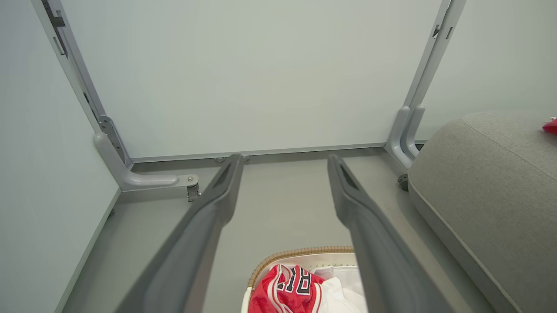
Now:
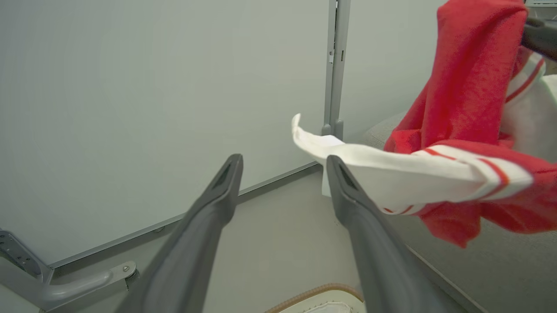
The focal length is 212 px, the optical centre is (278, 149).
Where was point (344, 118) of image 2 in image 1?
[427, 106]
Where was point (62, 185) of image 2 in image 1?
[161, 93]
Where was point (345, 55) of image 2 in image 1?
[452, 34]
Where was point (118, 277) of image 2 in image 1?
[183, 183]
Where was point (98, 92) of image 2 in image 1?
[210, 15]
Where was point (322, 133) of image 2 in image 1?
[398, 114]
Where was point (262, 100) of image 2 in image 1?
[349, 60]
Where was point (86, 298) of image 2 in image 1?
[153, 194]
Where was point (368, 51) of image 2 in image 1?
[481, 35]
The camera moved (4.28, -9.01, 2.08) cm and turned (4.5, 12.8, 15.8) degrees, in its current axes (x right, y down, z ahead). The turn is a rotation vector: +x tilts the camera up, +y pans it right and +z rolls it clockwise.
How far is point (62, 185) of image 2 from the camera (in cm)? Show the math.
In image 1: (161, 93)
Lens distortion: too large to triangulate
Depth by eye ≈ 47.9 cm
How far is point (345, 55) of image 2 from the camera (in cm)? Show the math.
In image 1: (452, 34)
Lens distortion: too large to triangulate
Depth by eye ≈ 73.1 cm
